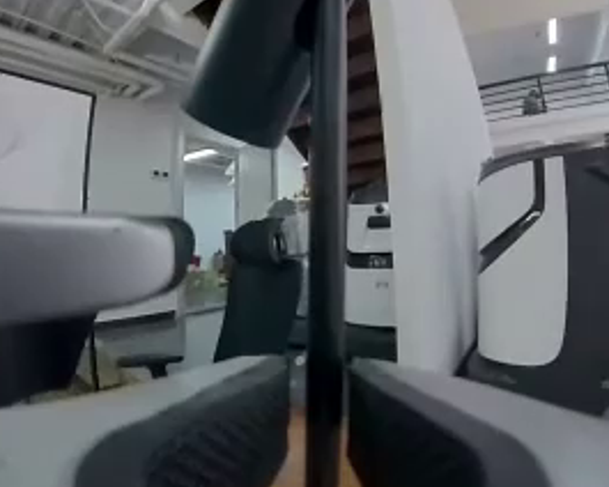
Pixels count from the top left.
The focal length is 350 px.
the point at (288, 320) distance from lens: 110.5 cm
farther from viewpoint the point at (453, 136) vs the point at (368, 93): the point at (368, 93)
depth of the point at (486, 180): 127.9 cm
